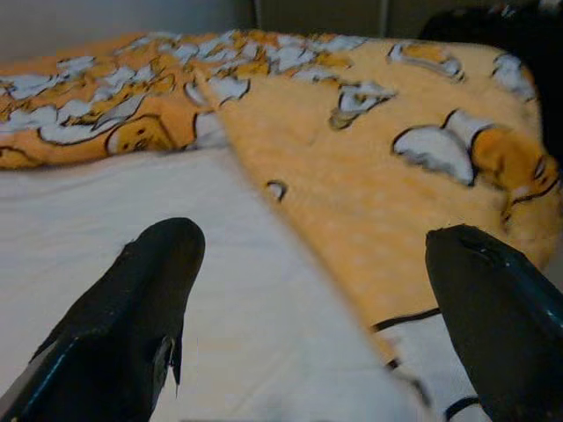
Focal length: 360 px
how much farther the spot at x=514, y=144 is than the spot at x=454, y=265: 0.389m
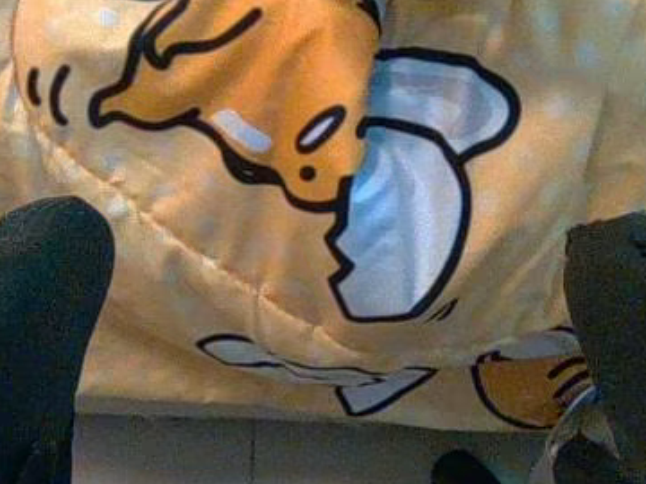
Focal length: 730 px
how much farther the spot at x=501, y=97 is than the spot at x=621, y=447: 0.263m
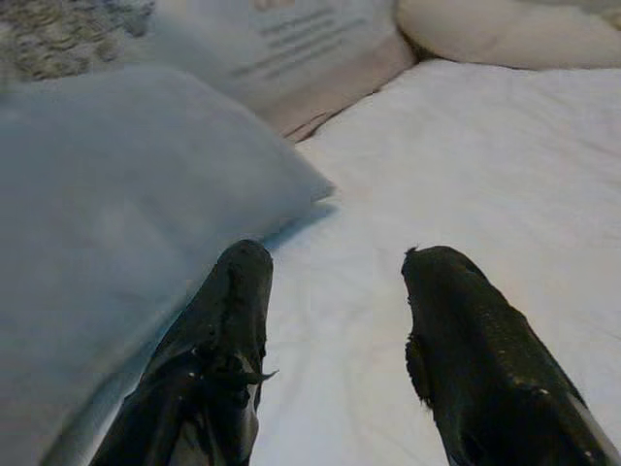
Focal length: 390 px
how much farther the spot at x=449, y=174 is than the spot at x=193, y=151: 0.185m
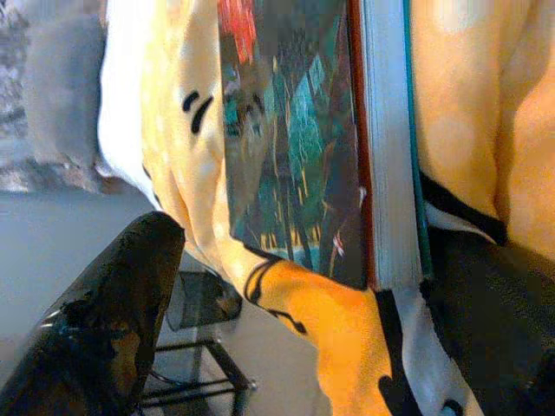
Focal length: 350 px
how much farther the spot at x=70, y=157 is than the spot at x=422, y=77: 0.835m
